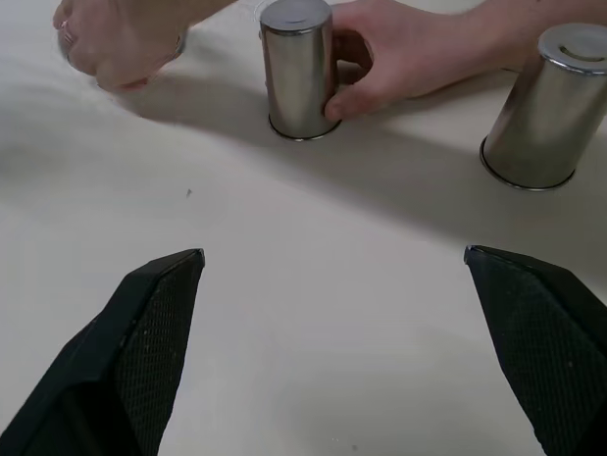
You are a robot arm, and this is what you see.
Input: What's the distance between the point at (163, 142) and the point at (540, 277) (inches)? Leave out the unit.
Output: 11.3
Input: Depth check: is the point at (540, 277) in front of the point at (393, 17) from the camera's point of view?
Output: Yep
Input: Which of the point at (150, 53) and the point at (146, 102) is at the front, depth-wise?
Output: point at (150, 53)
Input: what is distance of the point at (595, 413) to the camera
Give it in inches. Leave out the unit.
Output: 2.4
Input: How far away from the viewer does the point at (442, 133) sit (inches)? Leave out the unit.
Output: 11.5
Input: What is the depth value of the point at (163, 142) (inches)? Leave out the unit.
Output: 11.9
